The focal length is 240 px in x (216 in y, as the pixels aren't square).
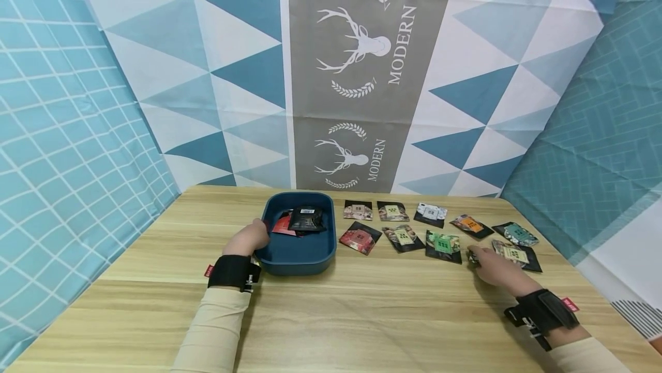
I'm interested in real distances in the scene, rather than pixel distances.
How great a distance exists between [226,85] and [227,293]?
494 millimetres

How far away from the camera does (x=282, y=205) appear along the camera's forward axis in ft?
2.04

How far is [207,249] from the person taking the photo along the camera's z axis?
53.2 centimetres

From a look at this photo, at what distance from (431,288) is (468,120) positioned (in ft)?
1.45

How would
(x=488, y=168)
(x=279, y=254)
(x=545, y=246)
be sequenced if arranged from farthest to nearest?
(x=488, y=168), (x=545, y=246), (x=279, y=254)

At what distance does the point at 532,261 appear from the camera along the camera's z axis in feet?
1.77

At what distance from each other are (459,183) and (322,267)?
509 mm

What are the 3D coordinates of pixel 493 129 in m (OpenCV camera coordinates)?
(0.390, -0.155, 0.598)

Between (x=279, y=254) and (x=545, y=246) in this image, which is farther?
(x=545, y=246)

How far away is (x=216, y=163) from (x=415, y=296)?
24.71 inches

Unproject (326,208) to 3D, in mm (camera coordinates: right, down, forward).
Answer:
(-27, 68, 653)

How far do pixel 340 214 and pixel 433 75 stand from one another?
16.93 inches

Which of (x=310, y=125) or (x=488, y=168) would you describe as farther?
(x=488, y=168)

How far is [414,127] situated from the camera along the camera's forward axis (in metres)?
0.61

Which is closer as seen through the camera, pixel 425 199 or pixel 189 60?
pixel 189 60

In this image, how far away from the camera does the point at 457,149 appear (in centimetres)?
65.3

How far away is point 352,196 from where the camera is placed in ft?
2.42

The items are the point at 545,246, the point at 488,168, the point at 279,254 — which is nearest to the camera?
the point at 279,254

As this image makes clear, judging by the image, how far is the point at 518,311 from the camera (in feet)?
1.28

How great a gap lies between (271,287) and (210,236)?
0.22 metres

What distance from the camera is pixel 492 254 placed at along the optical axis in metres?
0.47

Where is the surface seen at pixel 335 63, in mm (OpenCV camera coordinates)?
(-1, -296, 524)

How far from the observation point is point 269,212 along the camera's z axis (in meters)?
0.60
